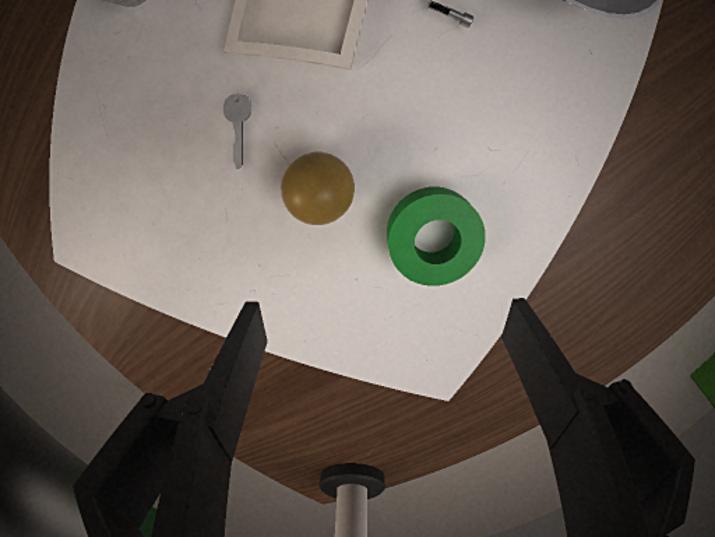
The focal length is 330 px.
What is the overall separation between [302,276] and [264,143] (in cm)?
10.1

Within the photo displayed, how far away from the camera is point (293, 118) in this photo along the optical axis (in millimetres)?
195

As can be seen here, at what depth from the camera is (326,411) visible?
0.33m

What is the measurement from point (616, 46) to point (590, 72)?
1.50 inches

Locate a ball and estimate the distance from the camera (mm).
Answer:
(317,188), 174 mm

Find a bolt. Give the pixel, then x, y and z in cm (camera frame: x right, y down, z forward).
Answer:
[454, 14], at (5.9, -15.3, 15.5)

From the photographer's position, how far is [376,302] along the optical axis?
0.26 meters

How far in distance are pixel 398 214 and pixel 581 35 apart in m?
0.19

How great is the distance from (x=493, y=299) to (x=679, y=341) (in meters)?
2.42

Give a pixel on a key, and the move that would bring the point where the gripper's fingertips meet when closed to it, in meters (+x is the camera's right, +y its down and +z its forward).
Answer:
[238, 119], offset (-0.089, -0.117, 0.069)

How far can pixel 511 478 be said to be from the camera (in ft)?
6.93

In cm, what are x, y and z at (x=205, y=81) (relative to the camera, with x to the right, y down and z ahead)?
(-10.0, -12.4, 18.1)

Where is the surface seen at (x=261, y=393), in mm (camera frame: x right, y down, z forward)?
(-98, 128, 316)

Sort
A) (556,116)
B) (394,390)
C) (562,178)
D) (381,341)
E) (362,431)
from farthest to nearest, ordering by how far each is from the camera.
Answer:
1. (362,431)
2. (394,390)
3. (381,341)
4. (562,178)
5. (556,116)

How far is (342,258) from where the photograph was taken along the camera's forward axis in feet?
0.79

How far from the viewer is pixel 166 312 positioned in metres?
0.27

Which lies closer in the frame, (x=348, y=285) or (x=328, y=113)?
(x=328, y=113)

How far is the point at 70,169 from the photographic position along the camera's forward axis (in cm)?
20.5

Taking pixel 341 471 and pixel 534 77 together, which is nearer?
pixel 534 77

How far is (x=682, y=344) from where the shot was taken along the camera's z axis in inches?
57.87
